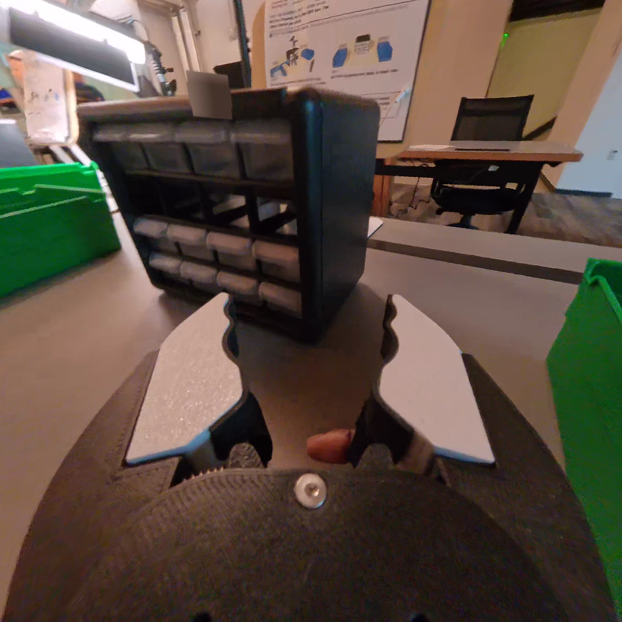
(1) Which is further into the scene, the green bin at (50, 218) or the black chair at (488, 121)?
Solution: black chair
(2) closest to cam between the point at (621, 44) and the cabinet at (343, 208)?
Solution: cabinet at (343, 208)
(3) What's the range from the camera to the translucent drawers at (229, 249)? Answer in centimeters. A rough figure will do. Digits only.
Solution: 26
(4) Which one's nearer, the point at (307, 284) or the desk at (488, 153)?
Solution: point at (307, 284)
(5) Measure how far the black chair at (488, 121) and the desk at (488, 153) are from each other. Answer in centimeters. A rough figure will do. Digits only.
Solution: 93
